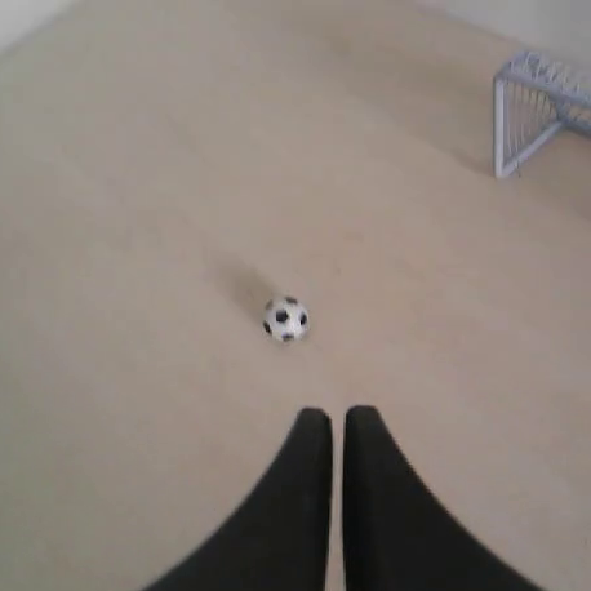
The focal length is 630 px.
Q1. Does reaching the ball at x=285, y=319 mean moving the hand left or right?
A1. To reach the ball at x=285, y=319, the hand has to go left.

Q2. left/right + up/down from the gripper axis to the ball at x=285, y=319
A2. The sideways and vertical offset from the gripper's axis to the ball at x=285, y=319 is 39 millimetres to the left and 127 millimetres down.

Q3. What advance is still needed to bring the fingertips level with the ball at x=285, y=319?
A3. Along where the gripper points, the separation between its tips and the ball at x=285, y=319 is 356 millimetres.

